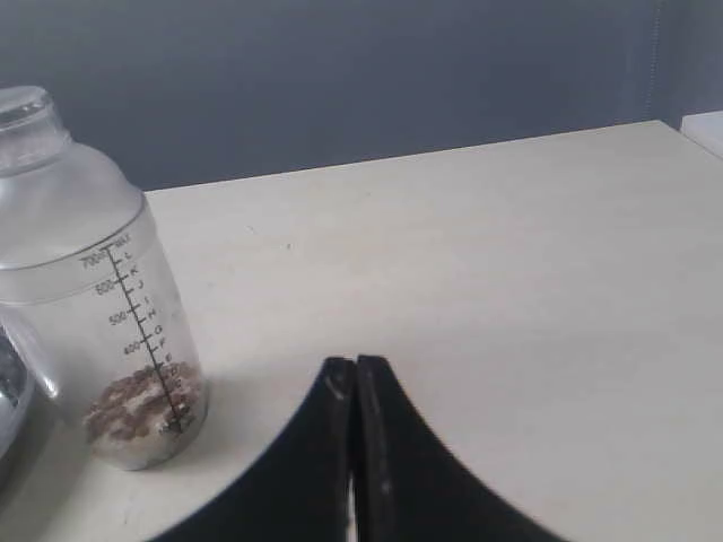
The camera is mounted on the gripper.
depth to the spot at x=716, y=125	56.9 cm.
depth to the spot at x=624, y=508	26.1 cm.
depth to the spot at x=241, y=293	44.5 cm.
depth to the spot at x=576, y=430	29.8 cm.
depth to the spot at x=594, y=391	31.8 cm.
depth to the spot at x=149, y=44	78.8 cm.
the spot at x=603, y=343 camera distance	34.7 cm.
